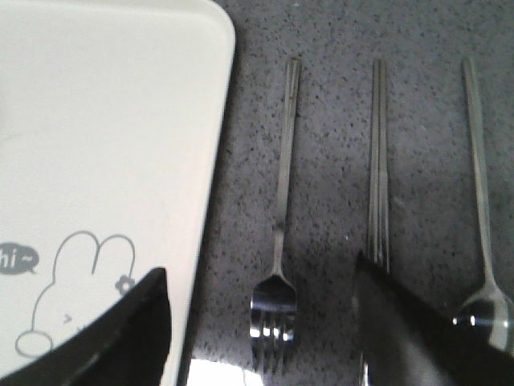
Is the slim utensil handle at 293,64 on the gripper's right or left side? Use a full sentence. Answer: The lateral correction needed for the slim utensil handle at 293,64 is to the right.
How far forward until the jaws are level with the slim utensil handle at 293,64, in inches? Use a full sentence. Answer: Looking down the gripper's axis, the fingertips are behind the slim utensil handle at 293,64 by 6.8 in.
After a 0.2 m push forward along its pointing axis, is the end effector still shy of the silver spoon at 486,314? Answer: No
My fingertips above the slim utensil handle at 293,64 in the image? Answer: No.
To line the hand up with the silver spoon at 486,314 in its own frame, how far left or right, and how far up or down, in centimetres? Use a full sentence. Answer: In the gripper's frame, pointing the fingers straight at the silver spoon at 486,314 calls for a shift of 11.5 cm right and 6.4 cm down.
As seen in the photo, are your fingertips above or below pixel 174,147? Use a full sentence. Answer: The fingertips appear below pixel 174,147 in the photo.
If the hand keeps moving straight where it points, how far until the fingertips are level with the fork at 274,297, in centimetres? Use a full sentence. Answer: In the pointing direction, the distance still to close between the jaws and the fork at 274,297 is 7.6 cm.
